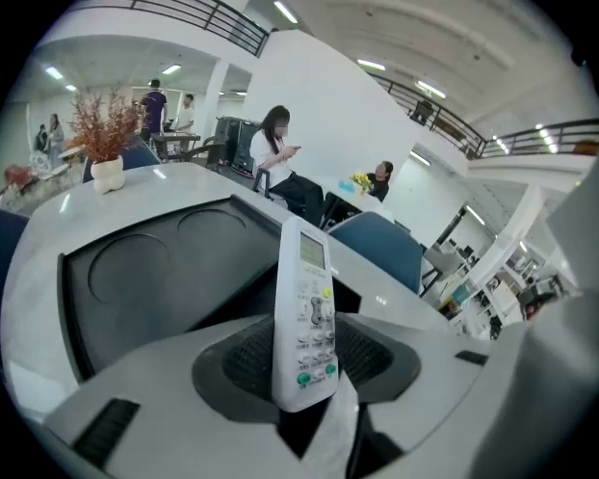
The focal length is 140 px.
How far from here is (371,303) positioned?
0.249 metres

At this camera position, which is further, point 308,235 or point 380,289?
point 380,289

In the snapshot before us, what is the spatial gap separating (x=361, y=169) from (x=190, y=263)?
2727 mm

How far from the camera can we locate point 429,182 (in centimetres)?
318.8

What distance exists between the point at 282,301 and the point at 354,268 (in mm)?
265

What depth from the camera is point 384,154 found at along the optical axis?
201.5 centimetres

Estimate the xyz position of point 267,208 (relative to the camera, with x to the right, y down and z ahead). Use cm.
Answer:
(-8.9, -8.5, 39.4)

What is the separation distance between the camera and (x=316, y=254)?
4.59 inches

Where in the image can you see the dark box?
[149,274]

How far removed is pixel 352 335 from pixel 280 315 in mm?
49

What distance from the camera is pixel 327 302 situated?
108 mm

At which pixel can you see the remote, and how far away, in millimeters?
(305,310), 95 millimeters

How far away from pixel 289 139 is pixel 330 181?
198.7cm

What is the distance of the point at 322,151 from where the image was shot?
2.339 m

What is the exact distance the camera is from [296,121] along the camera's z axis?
7.365 feet

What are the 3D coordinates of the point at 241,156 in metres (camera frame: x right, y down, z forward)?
(-1.200, -1.702, 2.663)

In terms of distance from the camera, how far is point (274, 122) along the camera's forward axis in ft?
3.477

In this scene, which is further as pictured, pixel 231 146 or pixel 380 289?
pixel 231 146

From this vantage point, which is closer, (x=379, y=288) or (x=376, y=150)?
(x=379, y=288)
